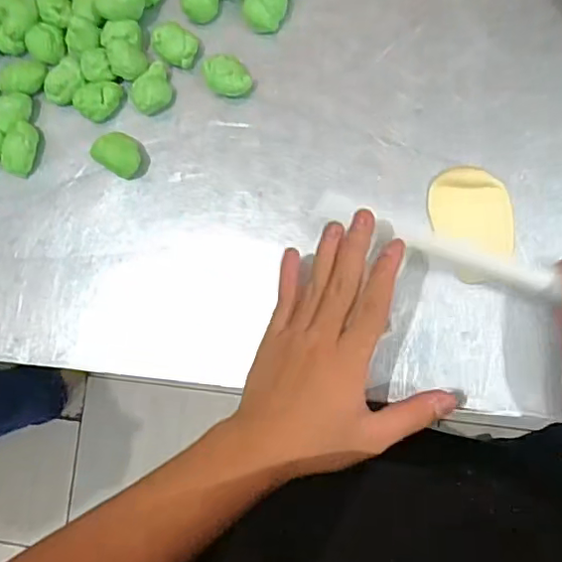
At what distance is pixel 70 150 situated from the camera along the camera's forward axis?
453 mm

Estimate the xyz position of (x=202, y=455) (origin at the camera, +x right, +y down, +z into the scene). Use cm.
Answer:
(-4.8, 10.6, 34.7)

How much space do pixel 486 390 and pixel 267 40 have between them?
0.303 m

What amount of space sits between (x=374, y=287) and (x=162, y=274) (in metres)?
0.171

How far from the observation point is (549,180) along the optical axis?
1.283 feet

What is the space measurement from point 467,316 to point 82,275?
0.287 m

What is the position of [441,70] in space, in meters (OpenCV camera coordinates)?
(0.117, -0.154, 0.416)

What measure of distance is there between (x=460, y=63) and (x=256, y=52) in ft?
0.500

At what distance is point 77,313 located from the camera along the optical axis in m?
0.437

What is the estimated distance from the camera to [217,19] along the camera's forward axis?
44.3 centimetres

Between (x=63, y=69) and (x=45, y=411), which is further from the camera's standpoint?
(x=45, y=411)

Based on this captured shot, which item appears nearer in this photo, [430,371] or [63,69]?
[430,371]

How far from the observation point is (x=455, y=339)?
39.1 centimetres

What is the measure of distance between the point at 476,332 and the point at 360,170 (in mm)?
139

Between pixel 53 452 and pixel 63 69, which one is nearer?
pixel 63 69

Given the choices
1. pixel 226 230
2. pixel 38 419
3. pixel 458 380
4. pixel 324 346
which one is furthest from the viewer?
pixel 38 419

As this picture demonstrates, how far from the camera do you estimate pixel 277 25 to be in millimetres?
431

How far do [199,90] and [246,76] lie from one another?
4.3 cm

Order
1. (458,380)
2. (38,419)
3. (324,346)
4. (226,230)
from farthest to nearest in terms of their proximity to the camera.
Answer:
(38,419), (226,230), (458,380), (324,346)

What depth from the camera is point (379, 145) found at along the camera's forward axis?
16.18 inches

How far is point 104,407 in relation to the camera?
1335 mm

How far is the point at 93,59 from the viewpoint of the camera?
438mm

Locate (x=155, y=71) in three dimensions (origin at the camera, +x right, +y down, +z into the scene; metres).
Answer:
(-0.096, -0.159, 0.434)
